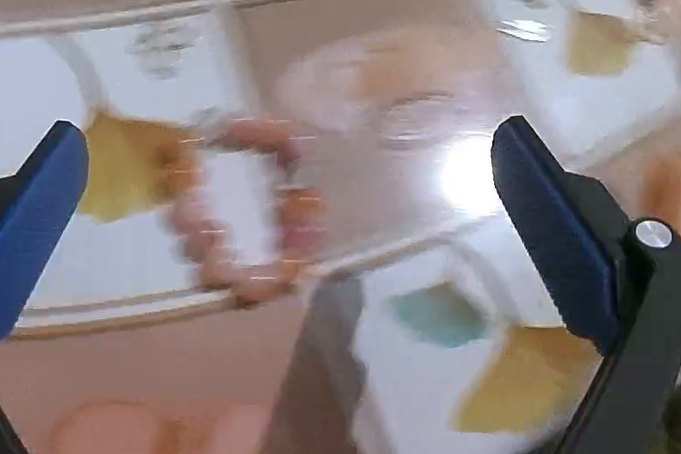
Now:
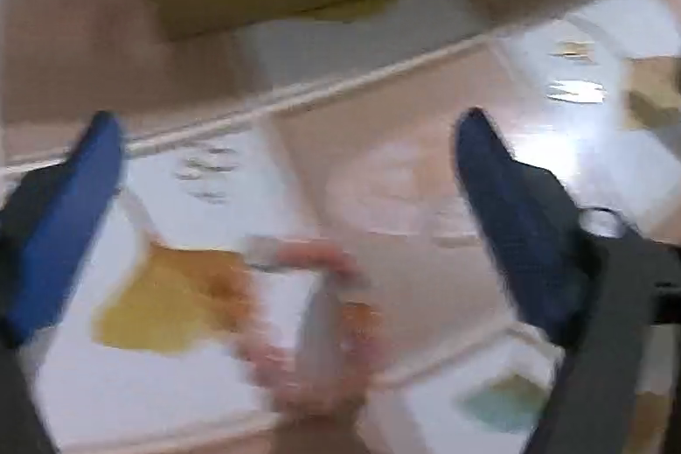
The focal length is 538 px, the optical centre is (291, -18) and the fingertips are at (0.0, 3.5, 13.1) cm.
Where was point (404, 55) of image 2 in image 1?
out of view
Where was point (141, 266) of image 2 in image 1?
[86, 133]
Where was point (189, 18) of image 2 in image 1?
out of view
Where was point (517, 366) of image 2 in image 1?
[449, 276]
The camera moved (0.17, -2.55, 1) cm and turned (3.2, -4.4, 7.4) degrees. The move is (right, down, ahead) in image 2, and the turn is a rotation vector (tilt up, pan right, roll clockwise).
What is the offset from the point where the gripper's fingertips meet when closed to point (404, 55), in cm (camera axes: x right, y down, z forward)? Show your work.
Same point in image 1: out of view, so can't triangulate
Depth ≈ 19.9 cm
Right of the camera = (x - centre x) * depth / focal length = (404 - 291) * 19.9 / 538 = 4.2 cm
Down from the camera = (y - centre y) * depth / focal length = (55 - (-18)) * 19.9 / 538 = 2.7 cm
From the fingertips = (right, down, depth) - fingertips = (4.2, 2.7, 19.9) - (0.0, 3.5, 13.1) = (4.2, -0.8, 6.8) cm
Would closing now pinch that exact spot? no
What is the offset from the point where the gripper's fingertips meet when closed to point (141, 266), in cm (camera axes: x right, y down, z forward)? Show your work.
Same point in image 1: (86, 133)
Lens distortion: too large to triangulate
Depth ≈ 14.0 cm
Right of the camera ≈ -4.5 cm
Down from the camera ≈ 8.5 cm
From the fingertips = (right, down, depth) - fingertips = (-4.5, 8.5, 14.0) - (0.0, 3.5, 13.1) = (-4.5, 5.0, 0.9) cm
Would closing now pinch that exact spot? no
